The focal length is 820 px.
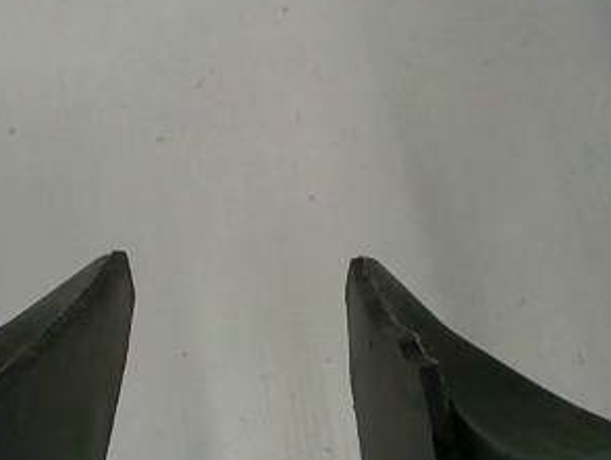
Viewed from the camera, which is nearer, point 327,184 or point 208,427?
point 208,427

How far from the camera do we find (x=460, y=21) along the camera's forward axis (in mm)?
394

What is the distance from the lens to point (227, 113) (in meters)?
0.366

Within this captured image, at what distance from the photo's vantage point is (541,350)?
1.142 ft

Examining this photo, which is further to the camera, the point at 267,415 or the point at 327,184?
the point at 327,184

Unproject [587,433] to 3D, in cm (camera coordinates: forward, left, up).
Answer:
(7.5, -2.5, -1.8)

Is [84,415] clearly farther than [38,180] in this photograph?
No

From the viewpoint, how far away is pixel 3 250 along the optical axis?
33.6 cm

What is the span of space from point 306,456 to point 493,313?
9.9 cm

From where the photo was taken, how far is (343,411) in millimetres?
332

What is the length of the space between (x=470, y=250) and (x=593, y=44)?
0.127m

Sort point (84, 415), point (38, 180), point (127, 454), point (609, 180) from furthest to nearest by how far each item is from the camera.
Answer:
1. point (609, 180)
2. point (38, 180)
3. point (127, 454)
4. point (84, 415)

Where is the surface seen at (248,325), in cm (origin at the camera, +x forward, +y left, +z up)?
(33.8, 2.4, -3.9)

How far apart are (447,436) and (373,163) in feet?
0.970

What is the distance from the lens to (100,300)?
0.126 meters

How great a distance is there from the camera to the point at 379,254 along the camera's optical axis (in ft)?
1.160

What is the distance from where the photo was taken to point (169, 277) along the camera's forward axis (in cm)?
34.0

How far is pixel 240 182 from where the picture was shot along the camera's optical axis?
35.7cm

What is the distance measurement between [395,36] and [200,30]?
9.3cm

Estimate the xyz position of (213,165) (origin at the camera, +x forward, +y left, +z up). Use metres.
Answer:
(0.358, 0.041, 0.029)

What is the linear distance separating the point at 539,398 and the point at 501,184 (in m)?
0.292

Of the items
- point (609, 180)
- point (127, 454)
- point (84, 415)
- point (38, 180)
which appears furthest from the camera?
point (609, 180)

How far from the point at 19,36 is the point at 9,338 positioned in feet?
0.979
